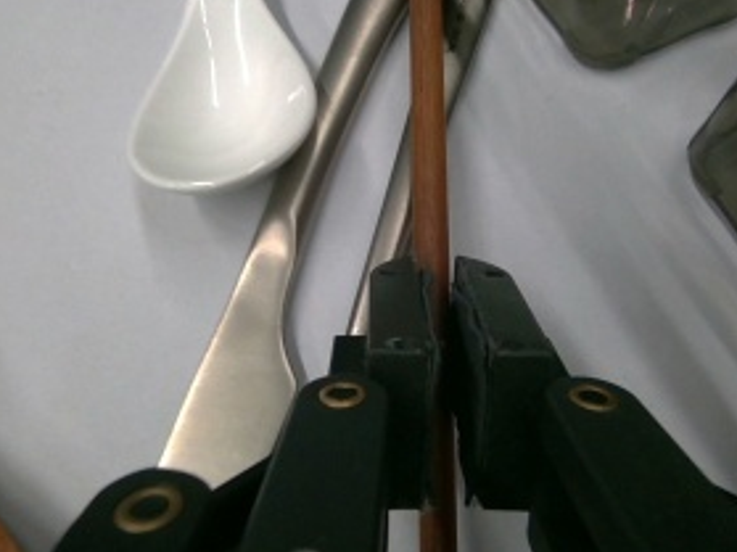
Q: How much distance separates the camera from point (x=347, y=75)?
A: Point (x=347, y=75) sits about 140 mm away.
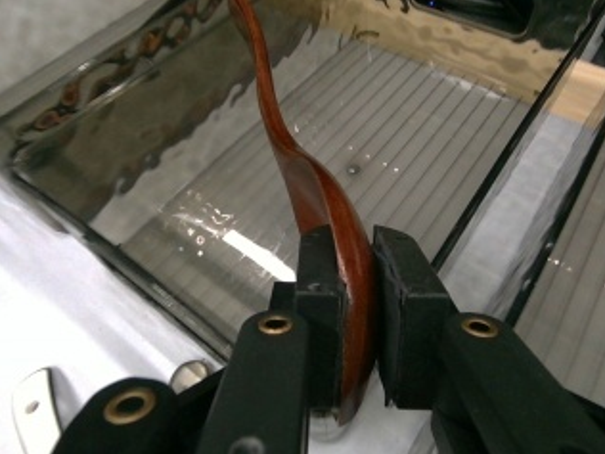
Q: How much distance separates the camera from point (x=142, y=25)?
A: Point (x=142, y=25) sits about 208 mm away.
